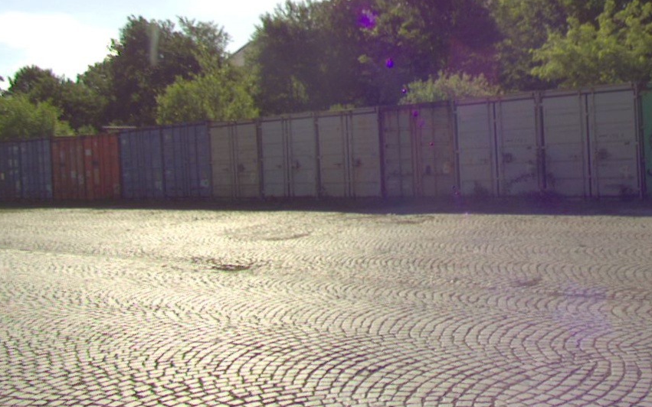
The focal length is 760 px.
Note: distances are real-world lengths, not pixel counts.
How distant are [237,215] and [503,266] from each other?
500 inches

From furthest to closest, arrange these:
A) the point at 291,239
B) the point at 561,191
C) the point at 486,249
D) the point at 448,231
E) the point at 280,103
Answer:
the point at 280,103 → the point at 561,191 → the point at 291,239 → the point at 448,231 → the point at 486,249

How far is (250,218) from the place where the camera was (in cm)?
1970

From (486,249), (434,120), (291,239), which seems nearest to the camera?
(486,249)

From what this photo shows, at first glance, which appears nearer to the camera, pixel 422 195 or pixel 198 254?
pixel 198 254

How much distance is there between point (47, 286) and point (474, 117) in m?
11.1

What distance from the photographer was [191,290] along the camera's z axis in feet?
31.3

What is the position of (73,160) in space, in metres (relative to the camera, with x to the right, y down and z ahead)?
(-9.74, -1.70, 31.64)

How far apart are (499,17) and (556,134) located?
2464cm

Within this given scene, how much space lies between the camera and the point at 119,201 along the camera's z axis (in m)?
29.4

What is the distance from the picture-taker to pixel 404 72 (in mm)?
45466

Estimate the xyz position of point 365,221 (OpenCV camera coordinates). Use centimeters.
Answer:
(92, 39, 1710)

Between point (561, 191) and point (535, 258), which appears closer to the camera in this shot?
point (535, 258)

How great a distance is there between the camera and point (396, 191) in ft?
66.9

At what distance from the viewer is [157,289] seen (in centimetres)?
953

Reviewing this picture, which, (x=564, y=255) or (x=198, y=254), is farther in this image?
(x=198, y=254)

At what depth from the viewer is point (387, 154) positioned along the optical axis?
20.5 m

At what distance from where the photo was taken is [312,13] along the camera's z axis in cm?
4997

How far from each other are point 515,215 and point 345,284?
23.4 ft

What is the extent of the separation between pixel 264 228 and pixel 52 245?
4.39 metres

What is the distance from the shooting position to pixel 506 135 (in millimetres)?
17935

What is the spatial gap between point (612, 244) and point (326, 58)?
41600 millimetres

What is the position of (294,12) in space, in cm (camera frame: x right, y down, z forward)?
(-221, -1343, 5555)
